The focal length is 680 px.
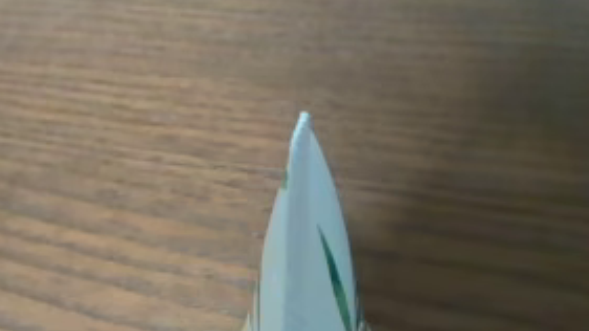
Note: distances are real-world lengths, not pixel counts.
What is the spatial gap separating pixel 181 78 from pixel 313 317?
0.800 ft

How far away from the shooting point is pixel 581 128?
0.281 metres

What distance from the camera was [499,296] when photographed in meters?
0.264

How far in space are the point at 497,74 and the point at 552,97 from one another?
25 mm

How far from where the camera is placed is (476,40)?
299 millimetres

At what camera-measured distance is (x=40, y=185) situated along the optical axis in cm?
30.4

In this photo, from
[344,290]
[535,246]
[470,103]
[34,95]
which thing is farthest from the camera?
[34,95]

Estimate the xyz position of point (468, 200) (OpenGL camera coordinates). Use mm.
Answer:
(72, -14, -278)

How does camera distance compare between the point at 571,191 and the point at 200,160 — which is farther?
the point at 200,160

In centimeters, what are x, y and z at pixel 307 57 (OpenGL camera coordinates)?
(0.6, 4.9, -30.7)

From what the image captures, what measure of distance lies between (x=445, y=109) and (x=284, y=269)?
0.729 ft

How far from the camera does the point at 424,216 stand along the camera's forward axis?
27.8 centimetres

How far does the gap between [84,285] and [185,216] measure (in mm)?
51

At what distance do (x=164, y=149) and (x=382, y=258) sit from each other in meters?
0.106

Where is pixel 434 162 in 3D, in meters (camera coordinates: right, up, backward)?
(0.059, 0.001, -0.285)

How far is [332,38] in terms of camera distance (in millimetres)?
309

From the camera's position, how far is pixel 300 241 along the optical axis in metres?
0.085

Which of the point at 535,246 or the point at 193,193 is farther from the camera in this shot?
the point at 193,193

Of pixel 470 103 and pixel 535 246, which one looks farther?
pixel 470 103

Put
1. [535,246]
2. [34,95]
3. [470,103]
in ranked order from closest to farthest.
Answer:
[535,246], [470,103], [34,95]

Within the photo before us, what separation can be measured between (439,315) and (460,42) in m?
0.119

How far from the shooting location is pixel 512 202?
275 mm

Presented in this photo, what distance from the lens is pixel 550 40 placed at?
295 millimetres
